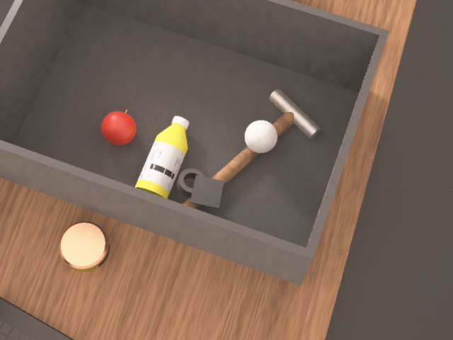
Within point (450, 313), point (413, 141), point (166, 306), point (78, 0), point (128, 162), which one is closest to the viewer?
point (166, 306)

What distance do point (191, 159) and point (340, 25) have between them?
36.5 centimetres

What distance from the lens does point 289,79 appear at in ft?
4.631

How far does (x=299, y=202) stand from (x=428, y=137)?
879mm

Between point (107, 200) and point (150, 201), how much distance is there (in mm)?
124

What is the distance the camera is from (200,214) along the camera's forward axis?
1102 millimetres

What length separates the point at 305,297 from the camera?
50.35 inches

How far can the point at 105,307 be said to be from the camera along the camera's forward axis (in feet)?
4.196

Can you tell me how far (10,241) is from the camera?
1.321m

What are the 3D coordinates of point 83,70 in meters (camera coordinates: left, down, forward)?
(0.277, -0.192, 1.426)

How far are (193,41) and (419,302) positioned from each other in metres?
0.956

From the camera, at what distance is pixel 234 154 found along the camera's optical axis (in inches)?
53.70

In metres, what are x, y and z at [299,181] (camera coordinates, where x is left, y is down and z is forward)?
(-0.132, 0.021, 1.344)

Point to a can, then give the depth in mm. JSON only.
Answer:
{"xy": [84, 246], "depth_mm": 1279}

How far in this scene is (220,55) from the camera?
143.1 centimetres

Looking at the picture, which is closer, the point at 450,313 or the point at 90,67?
the point at 90,67

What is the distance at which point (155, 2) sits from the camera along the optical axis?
1.364m

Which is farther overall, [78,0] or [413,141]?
[413,141]

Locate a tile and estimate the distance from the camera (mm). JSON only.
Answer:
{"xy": [207, 191], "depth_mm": 1286}
